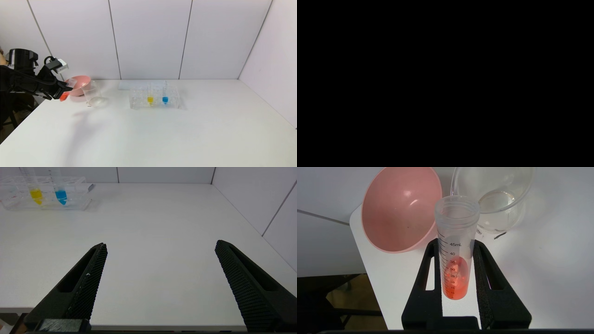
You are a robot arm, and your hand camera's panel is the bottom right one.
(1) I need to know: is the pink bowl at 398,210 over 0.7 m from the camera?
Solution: No.
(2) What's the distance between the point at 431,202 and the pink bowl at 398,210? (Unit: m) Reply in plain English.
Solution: The direct distance between the point at 431,202 and the pink bowl at 398,210 works out to 0.070 m.
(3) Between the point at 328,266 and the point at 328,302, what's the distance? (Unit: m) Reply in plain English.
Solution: A straight line from the point at 328,266 to the point at 328,302 would be 0.385 m long.
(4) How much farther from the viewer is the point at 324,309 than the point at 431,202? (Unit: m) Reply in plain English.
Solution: The offset in depth of the point at 324,309 relative to the point at 431,202 is 0.476 m.
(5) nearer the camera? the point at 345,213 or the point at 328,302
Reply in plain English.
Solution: In this photo, of the point at 345,213 and the point at 328,302, the one closer to the camera is the point at 345,213.
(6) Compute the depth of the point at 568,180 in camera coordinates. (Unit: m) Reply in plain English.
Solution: Relative to the camera, the point at 568,180 sits at a depth of 0.213 m.
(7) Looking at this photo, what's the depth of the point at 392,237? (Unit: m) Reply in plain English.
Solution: The camera is separated from the point at 392,237 by 0.279 m.
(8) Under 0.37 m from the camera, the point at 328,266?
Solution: No.
